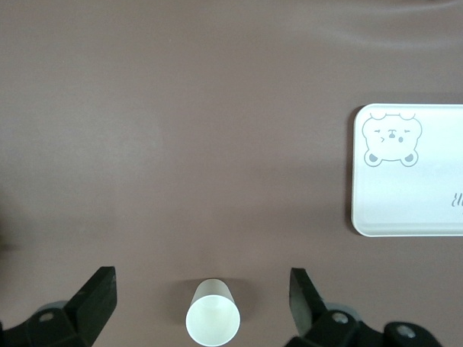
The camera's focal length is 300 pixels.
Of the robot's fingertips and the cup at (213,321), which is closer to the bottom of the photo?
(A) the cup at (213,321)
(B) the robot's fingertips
A
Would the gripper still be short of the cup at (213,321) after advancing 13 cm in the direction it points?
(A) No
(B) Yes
B
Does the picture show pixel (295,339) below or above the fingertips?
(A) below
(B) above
A
